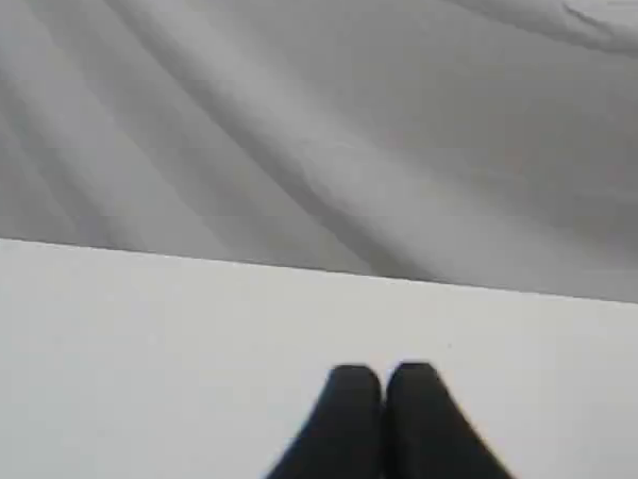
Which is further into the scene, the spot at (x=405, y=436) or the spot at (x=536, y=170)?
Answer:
spot at (x=536, y=170)
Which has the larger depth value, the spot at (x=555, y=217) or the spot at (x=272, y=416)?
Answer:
spot at (x=555, y=217)
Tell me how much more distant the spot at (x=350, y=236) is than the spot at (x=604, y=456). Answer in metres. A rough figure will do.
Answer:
0.8
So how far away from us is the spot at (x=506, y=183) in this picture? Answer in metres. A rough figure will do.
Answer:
1.3
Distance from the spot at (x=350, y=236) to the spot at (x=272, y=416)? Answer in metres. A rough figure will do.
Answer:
0.8
